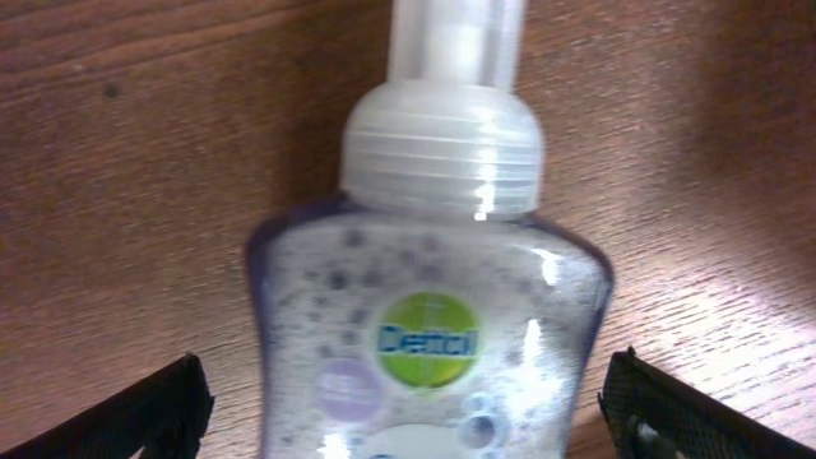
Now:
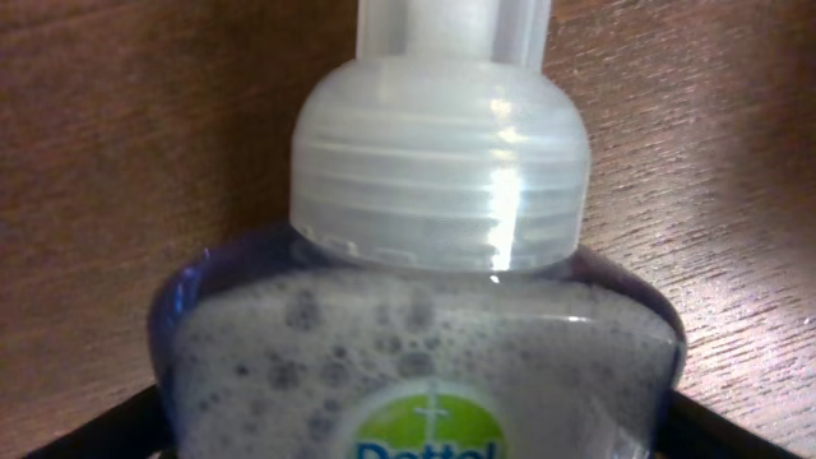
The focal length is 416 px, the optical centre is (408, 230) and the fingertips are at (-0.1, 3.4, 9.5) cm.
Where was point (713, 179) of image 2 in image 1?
[656, 173]
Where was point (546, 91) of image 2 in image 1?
[515, 104]
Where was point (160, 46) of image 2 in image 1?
[243, 72]
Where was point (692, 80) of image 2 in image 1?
[635, 98]
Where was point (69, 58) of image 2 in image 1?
[179, 80]
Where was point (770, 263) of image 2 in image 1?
[706, 240]
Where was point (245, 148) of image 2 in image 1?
[300, 146]
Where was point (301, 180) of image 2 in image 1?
[350, 157]
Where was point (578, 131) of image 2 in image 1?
[537, 129]
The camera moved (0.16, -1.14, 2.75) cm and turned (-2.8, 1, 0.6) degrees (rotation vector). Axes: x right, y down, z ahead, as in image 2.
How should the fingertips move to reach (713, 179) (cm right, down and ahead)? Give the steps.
Same point in image 1: (656, 173)
Lens distortion: small
Corrected for the turn = (656, 173) rotated by (2.8, -1, -0.6) degrees = (647, 150)
Shift in x = 647 - 713 = -66 px
Pixels from centre = 647 - 408 = 239 px
Depth = (focal length · move right - pixels from centre · move ahead) / shift = (416 · 0.16 - 239 · 2.75) / (-66) = (66.56 - 657.25) / (-66) = -590.69 / (-66) = 8.9 cm
Right of the camera = (x - centre x) · depth / focal length = (713 - 408) · 8.9 / 416 = 6.5 cm
Down from the camera = (y - centre y) · depth / focal length = (179 - 230) · 8.9 / 416 = -1.1 cm
Offset = (right, down, depth) - fingertips = (6.5, -1.1, 8.9) - (-0.1, 3.4, 9.5) = (6.6, -4.5, -0.6) cm
Between the fingers? no
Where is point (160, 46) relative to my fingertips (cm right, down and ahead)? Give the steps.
Same point in image 1: (243, 72)
Lens distortion: small
Corrected for the turn = (243, 72) rotated by (2.8, -1, -0.6) degrees = (229, 49)
Shift in x = 229 - 160 = 69 px
Pixels from centre = 229 - 408 = -179 px
Depth = (focal length · move right - pixels from centre · move ahead) / shift = (416 · 0.16 - (-179) · 2.75) / 69 = (66.56 - (-492.25)) / 69 = 558.81 / 69 = 8.1 cm
Right of the camera = (x - centre x) · depth / focal length = (160 - 408) · 8.1 / 416 = -4.8 cm
Down from the camera = (y - centre y) · depth / focal length = (46 - 230) · 8.1 / 416 = -3.6 cm
Offset = (right, down, depth) - fingertips = (-4.8, -3.6, 8.1) - (-0.1, 3.4, 9.5) = (-4.7, -7.0, -1.4) cm
Between the fingers? no
